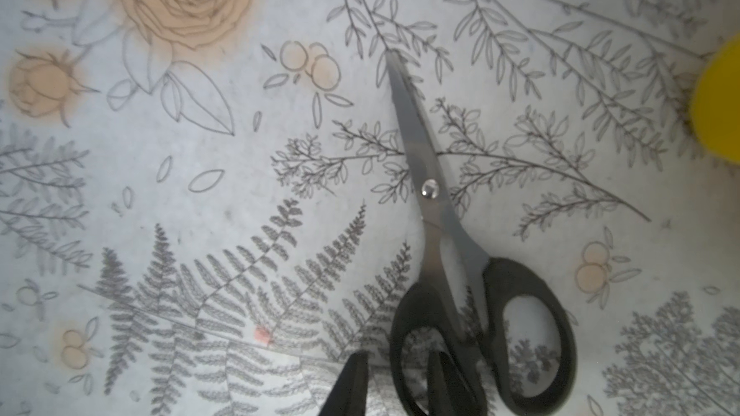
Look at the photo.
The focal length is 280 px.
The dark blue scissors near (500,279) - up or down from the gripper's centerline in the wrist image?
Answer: Up.
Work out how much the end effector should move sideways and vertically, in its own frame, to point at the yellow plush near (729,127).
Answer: Right 89 millimeters, up 72 millimeters.
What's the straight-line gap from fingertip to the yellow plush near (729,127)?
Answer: 115 millimeters.
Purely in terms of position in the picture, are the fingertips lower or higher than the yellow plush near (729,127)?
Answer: Lower.
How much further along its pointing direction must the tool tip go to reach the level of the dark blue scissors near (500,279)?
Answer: 8 millimeters.
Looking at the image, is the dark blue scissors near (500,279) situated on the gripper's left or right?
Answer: Right.
